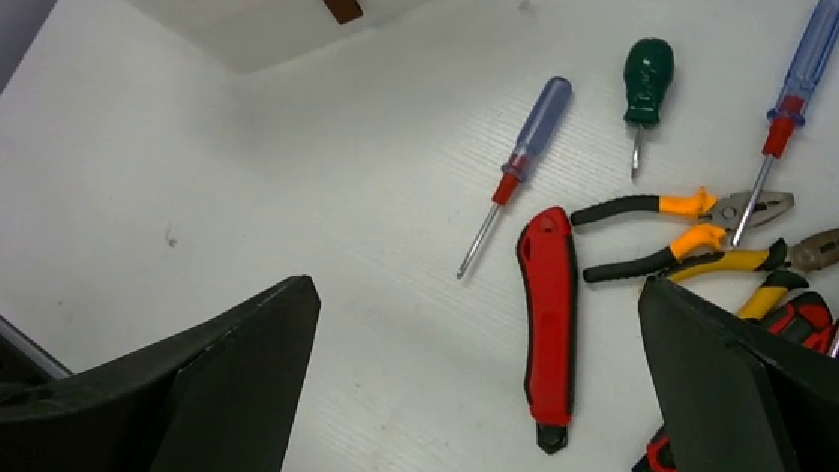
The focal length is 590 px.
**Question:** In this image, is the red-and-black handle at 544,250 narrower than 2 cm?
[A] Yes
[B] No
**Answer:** B

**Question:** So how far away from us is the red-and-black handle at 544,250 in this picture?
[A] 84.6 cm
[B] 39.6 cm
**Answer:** B

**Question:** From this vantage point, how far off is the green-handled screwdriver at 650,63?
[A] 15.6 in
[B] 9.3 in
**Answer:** A

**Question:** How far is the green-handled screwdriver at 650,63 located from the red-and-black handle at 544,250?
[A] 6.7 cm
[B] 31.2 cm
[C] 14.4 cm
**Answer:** C

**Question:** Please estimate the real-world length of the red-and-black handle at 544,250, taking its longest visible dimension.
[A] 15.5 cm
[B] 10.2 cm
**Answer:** A

